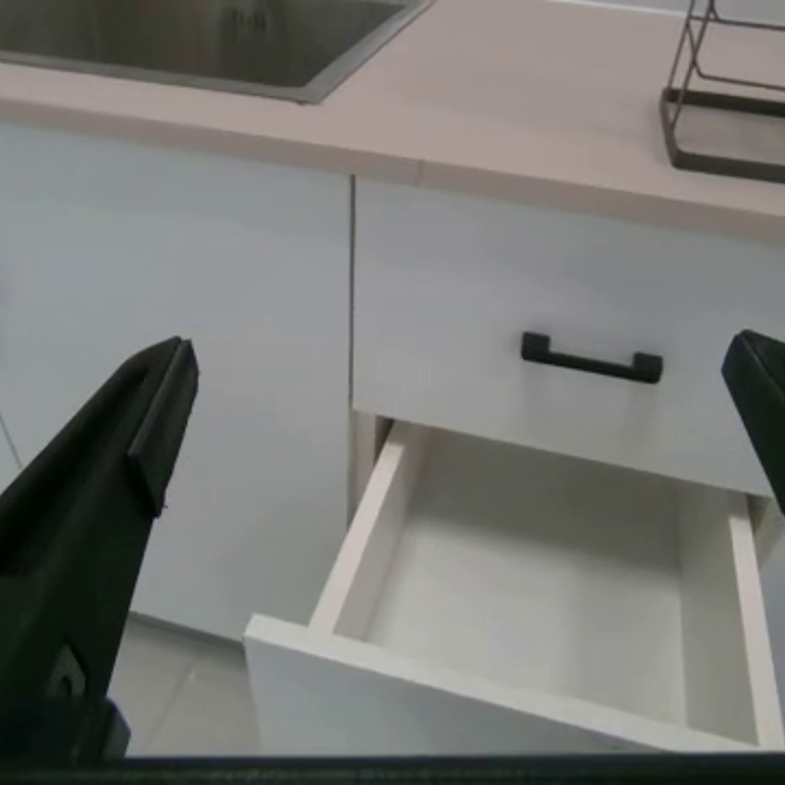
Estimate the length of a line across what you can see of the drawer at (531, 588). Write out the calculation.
Actual span ≈ 33.4 cm
Opposite edges: (325, 588), (757, 588)
Span in pixels = 757 − 325 = 432 px
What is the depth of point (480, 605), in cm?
68.4
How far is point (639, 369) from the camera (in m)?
0.511
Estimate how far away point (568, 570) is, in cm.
71.8
